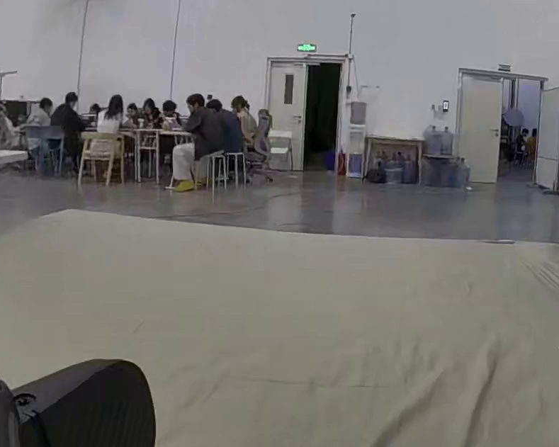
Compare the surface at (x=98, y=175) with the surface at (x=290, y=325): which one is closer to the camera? surface at (x=290, y=325)
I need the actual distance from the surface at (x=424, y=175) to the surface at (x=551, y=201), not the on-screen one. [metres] 2.15
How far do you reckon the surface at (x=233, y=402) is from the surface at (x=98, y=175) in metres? 5.91
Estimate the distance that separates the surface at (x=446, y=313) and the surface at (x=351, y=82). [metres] 6.83
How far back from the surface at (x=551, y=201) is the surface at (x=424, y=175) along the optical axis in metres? 1.17
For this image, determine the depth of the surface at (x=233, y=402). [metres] 0.54
